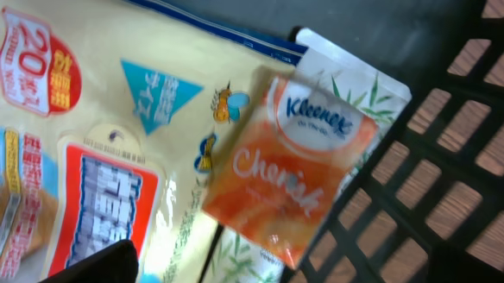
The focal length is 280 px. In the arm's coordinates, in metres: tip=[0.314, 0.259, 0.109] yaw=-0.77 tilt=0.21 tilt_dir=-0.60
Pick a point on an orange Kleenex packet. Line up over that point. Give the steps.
Orange Kleenex packet: at (293, 172)
Spot straight below the gripper: (260, 202)
Gap right in the picture ≈ 0.014 m
Gap up in the picture ≈ 0.014 m
Picture right, in the arm's axes = (cos(yaw), sin(yaw)) = (cos(-0.77), sin(-0.77)) = (0.718, -0.696)
Picture up, in the arm's axes = (-sin(yaw), cos(yaw)) = (0.696, 0.718)
Move = gap right × picture right + gap up × picture up = 0.014 × (0.718, -0.696) + 0.014 × (0.696, 0.718) = (0.020, 0.000) m
New position = tip + move = (0.314, 0.259) + (0.020, 0.000) = (0.334, 0.259) m
Distance to move = √(0.020² + 0.000²) = 0.02000 m
Lined up already (within 0.02 m)? 0.02000 ≥ 0.02, so no
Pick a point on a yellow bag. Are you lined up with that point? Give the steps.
Yellow bag: at (103, 172)
Spot straight below the gripper: (260, 202)
Gap right in the picture ≈ -0.068 m
Gap up in the picture ≈ 0.010 m
Picture right, in the arm's axes = (cos(yaw), sin(yaw)) = (cos(-0.77), sin(-0.77)) = (0.718, -0.696)
Picture up, in the arm's axes = (-sin(yaw), cos(yaw)) = (0.696, 0.718)
Move = gap right × picture right + gap up × picture up = -0.068 × (0.718, -0.696) + 0.010 × (0.696, 0.718) = (-0.042, 0.055) m
New position = tip + move = (0.314, 0.259) + (-0.042, 0.055) = (0.272, 0.314) m
Distance to move = √((-0.042)² + 0.055²) = 0.069 m
Lined up (within 0.02 m)? 0.069 ≥ 0.02, so no
